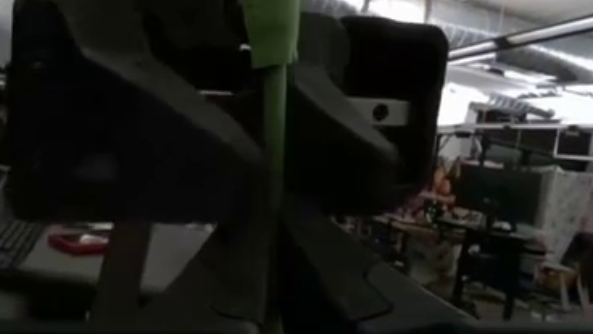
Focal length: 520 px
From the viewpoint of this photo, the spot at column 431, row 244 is 188in away.
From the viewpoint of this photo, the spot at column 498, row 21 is 189in away.
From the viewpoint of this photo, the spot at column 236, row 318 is 2in away.
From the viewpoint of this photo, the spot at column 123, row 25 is 5in away.
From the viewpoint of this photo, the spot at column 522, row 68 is 210in away.
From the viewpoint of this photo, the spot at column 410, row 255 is 190in away.
